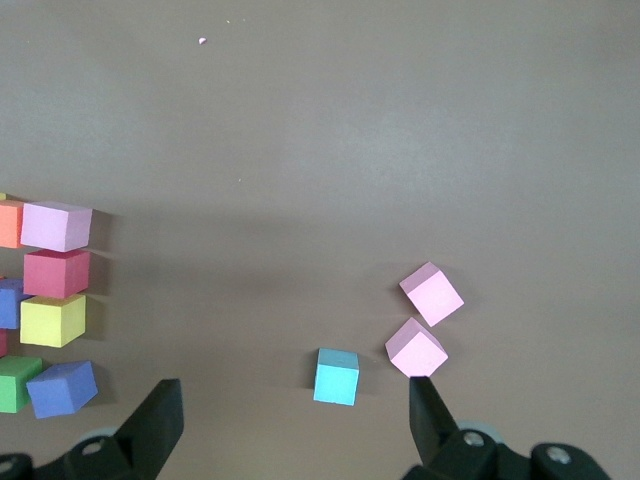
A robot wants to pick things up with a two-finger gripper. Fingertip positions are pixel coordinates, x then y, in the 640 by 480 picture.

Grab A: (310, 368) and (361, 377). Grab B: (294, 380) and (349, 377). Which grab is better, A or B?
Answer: A

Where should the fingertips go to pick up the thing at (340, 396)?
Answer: [[309, 371], [361, 377]]

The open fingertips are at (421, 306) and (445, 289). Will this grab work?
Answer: No

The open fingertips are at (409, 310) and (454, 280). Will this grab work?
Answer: Yes

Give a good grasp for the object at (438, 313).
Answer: [[407, 307], [451, 277]]

